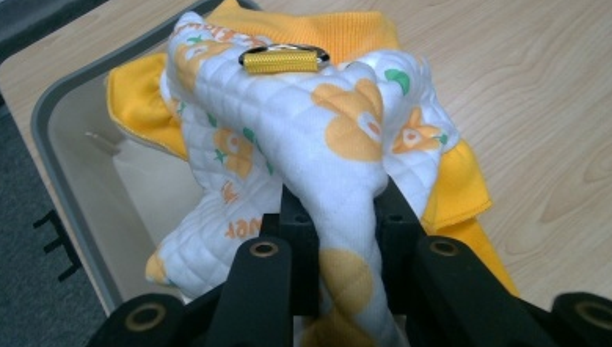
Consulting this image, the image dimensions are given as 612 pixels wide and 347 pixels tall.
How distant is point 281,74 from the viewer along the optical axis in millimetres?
92

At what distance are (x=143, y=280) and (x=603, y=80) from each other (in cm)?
44.9

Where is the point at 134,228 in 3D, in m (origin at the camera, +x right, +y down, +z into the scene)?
(-0.146, 0.046, 0.285)

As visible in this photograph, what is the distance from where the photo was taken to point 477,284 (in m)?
0.062

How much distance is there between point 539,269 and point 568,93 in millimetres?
174

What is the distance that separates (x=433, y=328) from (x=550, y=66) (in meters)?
0.373

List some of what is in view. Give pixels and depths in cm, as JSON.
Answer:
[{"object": "orange fabric", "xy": [313, 27], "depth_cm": 14.3}]

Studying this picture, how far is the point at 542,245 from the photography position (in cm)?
29.0

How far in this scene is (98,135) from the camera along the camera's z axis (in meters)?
0.302

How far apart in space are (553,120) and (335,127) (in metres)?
0.330

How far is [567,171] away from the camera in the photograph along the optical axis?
12.10 inches

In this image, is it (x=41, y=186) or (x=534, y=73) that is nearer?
(x=534, y=73)

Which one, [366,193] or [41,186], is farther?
[41,186]

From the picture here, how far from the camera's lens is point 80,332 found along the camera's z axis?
86.7 cm

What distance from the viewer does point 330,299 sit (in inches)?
3.14

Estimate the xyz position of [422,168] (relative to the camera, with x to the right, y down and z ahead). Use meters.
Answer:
(0.041, -0.002, 0.120)

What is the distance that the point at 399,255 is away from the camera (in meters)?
0.081

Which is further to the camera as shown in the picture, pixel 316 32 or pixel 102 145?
pixel 102 145
